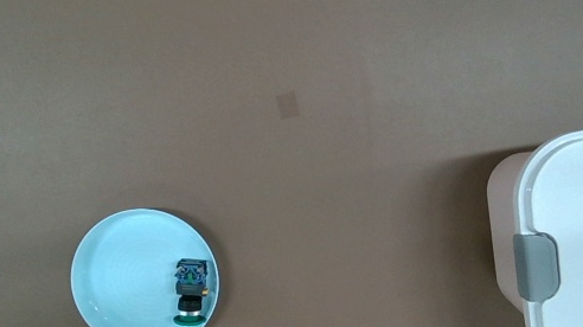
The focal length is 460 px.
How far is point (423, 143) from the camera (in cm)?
56.5
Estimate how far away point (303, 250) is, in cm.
58.2
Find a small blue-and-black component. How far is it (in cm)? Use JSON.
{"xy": [191, 290], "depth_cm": 55.6}
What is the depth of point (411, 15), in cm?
54.6
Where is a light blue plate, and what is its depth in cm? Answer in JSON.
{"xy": [129, 286], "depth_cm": 58.6}
